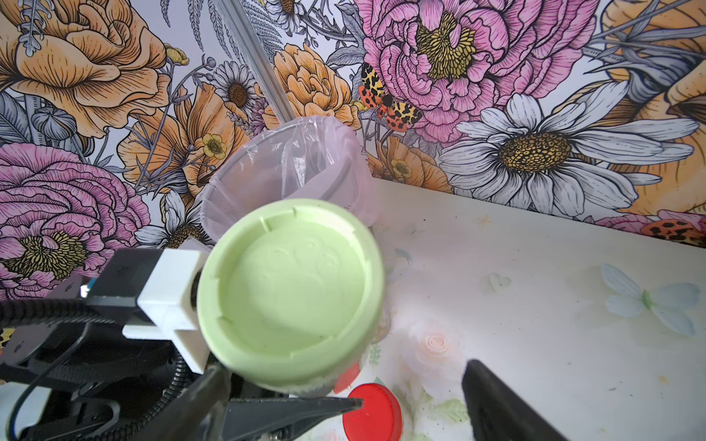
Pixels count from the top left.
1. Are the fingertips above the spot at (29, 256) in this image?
no
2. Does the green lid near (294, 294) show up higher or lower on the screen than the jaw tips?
higher
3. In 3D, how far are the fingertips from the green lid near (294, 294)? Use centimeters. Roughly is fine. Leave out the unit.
4
